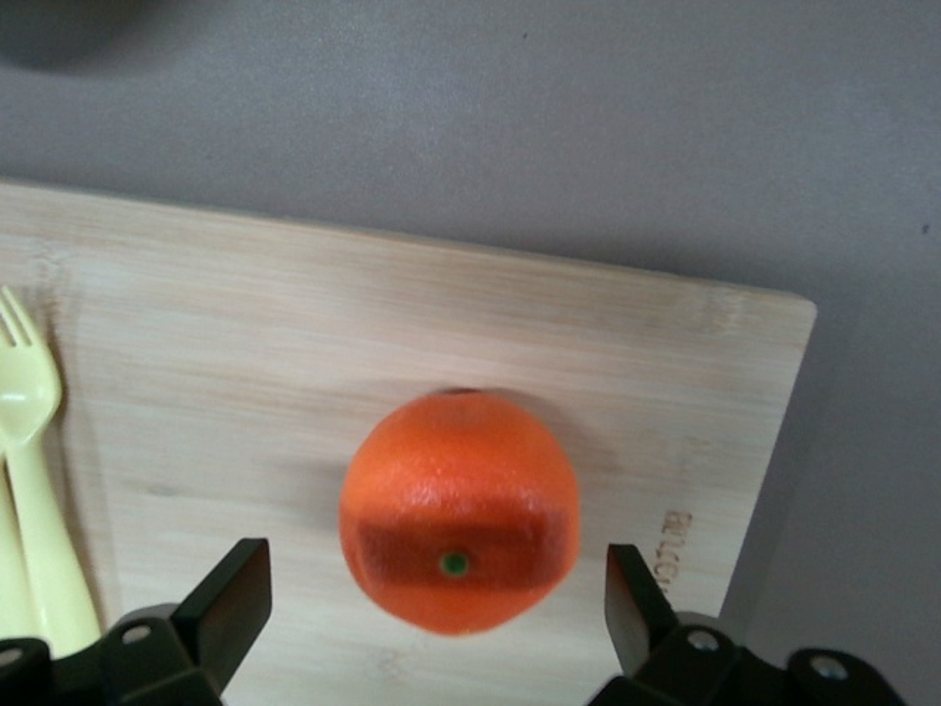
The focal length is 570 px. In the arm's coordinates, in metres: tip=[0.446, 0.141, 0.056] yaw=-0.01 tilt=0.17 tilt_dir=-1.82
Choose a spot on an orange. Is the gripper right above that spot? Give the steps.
Orange: at (459, 509)
Going straight down, the gripper lands at: (439, 574)
Gap right in the image ≈ 0.006 m
Gap up in the image ≈ 0.022 m
Image right, in the arm's axes = (cos(yaw), sin(yaw)) = (cos(-0.01), sin(-0.01)) = (1.000, -0.010)
Image up, in the arm's axes = (-sin(yaw), cos(yaw)) = (0.010, 1.000)
Move = gap right * image right + gap up * image up = 0.006 * (1.000, -0.010) + 0.022 * (0.010, 1.000) = (0.006, 0.022) m
New position = tip + move = (0.446, 0.141) + (0.006, 0.022) = (0.452, 0.163) m
Distance to move = sqrt(0.006^2 + 0.022^2) = 0.023 m
Lined up (within 0.02 m)? 0.023 >= 0.02, so no
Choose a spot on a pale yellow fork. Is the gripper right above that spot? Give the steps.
Pale yellow fork: at (30, 502)
Going straight down, the gripper lands at: (439, 574)
Gap right in the image ≈ -0.161 m
Gap up in the image ≈ -0.002 m
Image right, in the arm's axes = (cos(yaw), sin(yaw)) = (cos(-0.01), sin(-0.01)) = (1.000, -0.010)
Image up, in the arm's axes = (-sin(yaw), cos(yaw)) = (0.010, 1.000)
Move = gap right * image right + gap up * image up = -0.161 * (1.000, -0.010) + (-0.002) * (0.010, 1.000) = (-0.161, 0.000) m
New position = tip + move = (0.446, 0.141) + (-0.161, 0.000) = (0.285, 0.141) m
Distance to move = sqrt((-0.161)^2 + 0.000^2) = 0.161 m
Lined up (within 0.02 m)? 0.161 >= 0.02, so no
